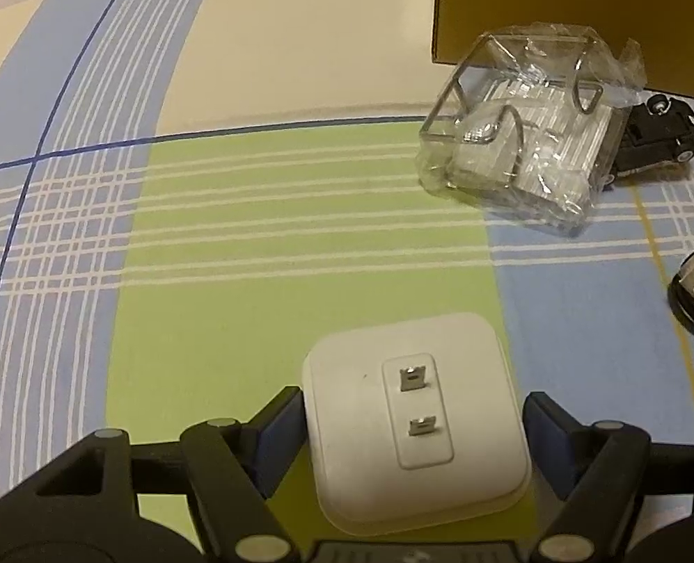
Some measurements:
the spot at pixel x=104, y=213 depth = 213 mm
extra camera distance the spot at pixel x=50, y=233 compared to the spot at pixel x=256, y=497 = 135 mm
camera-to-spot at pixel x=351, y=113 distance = 224 mm
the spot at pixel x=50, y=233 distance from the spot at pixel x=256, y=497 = 191 mm
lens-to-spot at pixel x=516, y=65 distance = 188 mm
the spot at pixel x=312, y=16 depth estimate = 257 mm
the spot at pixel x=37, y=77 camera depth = 261 mm
